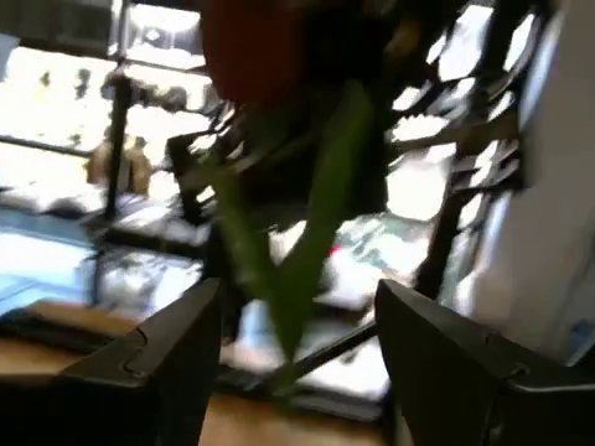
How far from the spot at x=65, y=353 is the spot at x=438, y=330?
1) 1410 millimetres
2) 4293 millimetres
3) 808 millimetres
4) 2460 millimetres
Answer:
3)
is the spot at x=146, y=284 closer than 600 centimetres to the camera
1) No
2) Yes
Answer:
2)
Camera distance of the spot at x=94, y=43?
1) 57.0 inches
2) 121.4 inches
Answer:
2)
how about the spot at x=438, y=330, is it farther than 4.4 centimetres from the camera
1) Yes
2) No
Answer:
1)
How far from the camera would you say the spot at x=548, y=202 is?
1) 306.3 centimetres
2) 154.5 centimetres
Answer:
1)
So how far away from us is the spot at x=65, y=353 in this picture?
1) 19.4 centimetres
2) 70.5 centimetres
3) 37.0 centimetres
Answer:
2)
